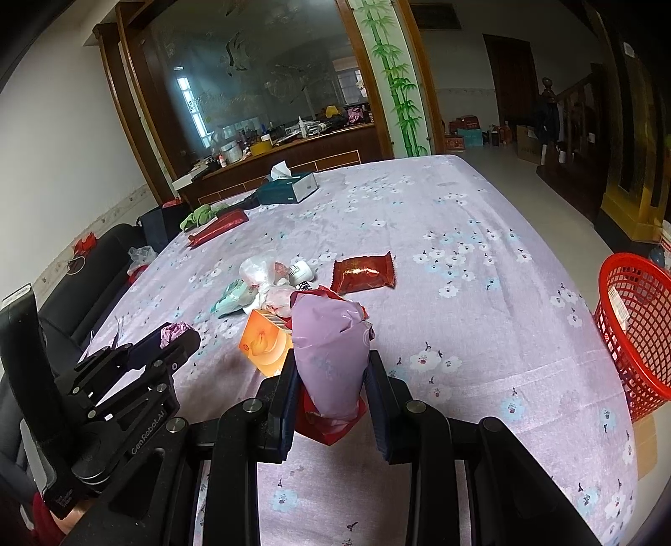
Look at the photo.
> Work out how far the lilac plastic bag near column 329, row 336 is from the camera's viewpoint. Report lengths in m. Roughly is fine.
Approximately 0.11 m.
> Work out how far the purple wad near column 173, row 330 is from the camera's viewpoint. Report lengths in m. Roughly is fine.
Approximately 0.18 m.
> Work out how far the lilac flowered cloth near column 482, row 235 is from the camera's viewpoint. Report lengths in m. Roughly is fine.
Approximately 0.32 m.
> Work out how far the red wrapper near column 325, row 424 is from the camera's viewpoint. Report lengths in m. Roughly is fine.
Approximately 0.11 m.
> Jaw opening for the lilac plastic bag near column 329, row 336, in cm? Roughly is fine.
My estimate is 3 cm.
